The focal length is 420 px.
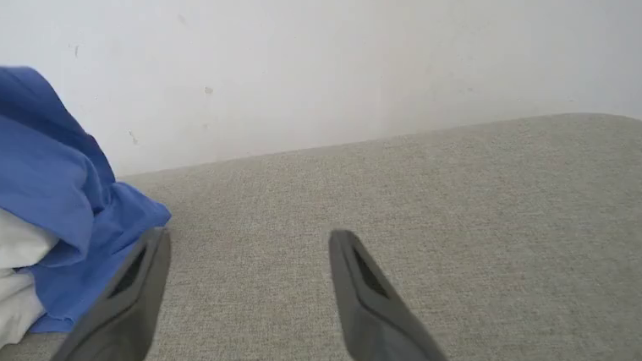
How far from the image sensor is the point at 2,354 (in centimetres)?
22.0

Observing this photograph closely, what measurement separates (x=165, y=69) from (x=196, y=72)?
0.041m

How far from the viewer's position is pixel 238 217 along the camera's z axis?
0.322 meters

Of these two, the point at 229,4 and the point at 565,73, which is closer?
the point at 229,4

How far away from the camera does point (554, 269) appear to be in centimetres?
25.1

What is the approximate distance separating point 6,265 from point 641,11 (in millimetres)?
652

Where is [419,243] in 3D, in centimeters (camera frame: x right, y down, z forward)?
(6.1, 4.0, 28.1)

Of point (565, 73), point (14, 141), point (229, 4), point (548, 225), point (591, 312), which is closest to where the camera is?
point (14, 141)

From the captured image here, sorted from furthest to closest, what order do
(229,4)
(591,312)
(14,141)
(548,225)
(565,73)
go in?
(565,73) > (229,4) > (548,225) > (591,312) > (14,141)

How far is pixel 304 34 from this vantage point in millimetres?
502

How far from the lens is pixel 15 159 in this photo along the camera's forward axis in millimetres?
193

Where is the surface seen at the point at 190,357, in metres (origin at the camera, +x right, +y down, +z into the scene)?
(-0.069, 0.095, 0.213)

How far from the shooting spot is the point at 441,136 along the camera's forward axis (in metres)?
0.415

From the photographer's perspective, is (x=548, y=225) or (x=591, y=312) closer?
(x=591, y=312)

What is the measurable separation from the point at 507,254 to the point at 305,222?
12.8 centimetres

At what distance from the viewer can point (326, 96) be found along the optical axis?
54.6 cm

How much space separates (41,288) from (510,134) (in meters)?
0.398

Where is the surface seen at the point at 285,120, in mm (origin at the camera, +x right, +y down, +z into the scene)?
(-49, -80, 560)

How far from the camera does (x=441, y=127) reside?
57.5 cm

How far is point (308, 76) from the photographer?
0.529 meters

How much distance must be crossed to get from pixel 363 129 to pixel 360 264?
19.14 inches

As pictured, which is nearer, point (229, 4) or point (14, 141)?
point (14, 141)

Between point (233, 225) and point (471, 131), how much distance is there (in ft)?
0.801
